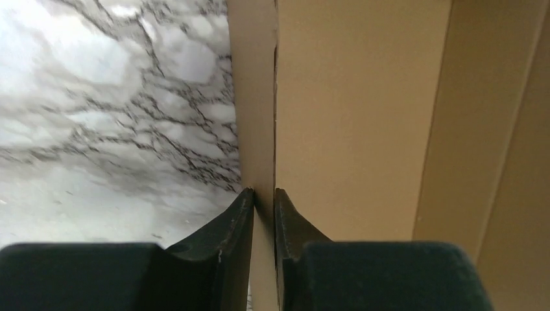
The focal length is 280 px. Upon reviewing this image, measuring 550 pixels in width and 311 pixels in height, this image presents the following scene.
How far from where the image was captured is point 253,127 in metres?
0.141

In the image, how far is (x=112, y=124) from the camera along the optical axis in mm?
135

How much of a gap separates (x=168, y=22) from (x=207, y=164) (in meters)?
0.076

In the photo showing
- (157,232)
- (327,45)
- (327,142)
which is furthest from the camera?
(327,142)

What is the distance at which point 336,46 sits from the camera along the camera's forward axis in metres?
0.186

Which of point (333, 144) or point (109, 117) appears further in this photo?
point (333, 144)

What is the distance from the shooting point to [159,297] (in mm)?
36

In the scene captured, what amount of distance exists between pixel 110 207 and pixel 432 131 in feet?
0.798

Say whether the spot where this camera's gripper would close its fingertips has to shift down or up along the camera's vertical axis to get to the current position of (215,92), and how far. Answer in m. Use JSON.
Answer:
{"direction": "up", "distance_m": 0.055}

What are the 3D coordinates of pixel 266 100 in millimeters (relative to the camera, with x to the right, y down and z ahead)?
(-5, -25, 123)

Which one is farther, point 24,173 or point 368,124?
point 368,124

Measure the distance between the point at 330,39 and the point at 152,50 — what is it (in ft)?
0.359

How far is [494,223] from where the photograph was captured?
210 millimetres

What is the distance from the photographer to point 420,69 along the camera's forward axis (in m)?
0.218

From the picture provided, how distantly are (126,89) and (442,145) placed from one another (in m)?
0.234

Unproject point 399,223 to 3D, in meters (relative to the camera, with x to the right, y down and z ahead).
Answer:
(0.111, 0.060, 0.256)

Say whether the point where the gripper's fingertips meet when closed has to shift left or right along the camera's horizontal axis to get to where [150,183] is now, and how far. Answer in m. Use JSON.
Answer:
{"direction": "left", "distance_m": 0.062}

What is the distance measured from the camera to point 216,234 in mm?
86

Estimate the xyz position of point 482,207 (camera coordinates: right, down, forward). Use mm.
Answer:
(159, 38, 216)

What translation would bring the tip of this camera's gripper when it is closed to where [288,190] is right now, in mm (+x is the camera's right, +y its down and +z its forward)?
(15, 4, 52)

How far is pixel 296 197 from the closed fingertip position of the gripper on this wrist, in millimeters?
60

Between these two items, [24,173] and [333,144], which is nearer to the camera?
[24,173]

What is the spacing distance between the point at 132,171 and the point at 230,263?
0.103m

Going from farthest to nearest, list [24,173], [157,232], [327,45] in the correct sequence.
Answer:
[327,45] > [157,232] > [24,173]

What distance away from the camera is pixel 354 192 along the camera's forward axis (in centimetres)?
22.6

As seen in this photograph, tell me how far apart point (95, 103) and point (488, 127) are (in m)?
0.252

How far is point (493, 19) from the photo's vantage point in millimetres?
191
